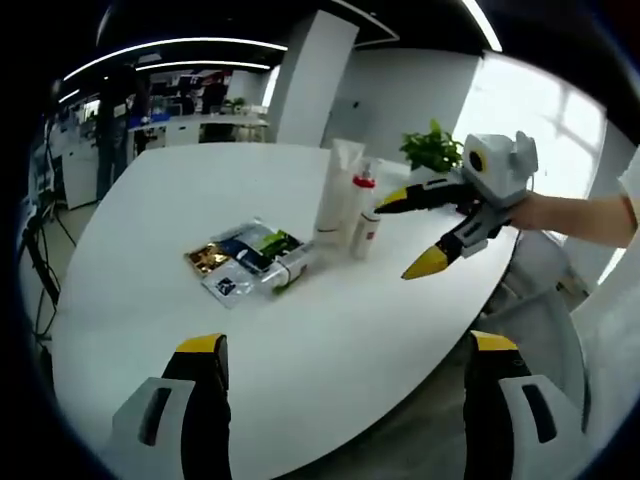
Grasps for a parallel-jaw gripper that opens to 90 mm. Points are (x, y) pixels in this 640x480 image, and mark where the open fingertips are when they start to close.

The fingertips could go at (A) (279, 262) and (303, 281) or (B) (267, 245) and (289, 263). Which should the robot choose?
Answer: A

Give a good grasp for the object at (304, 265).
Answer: [[257, 271], [291, 295]]

